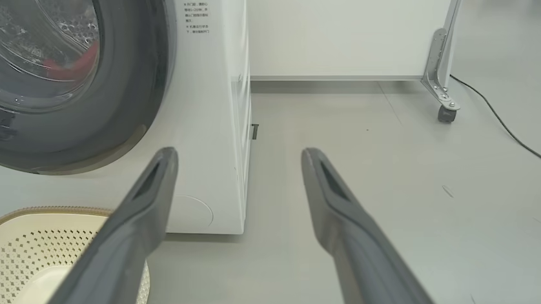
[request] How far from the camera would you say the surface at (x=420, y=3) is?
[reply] 94.1 cm
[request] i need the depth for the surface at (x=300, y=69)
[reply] 104.9 cm
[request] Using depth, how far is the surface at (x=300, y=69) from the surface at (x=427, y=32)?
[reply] 37.7 cm
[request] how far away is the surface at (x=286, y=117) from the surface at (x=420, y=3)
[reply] 48.9 cm
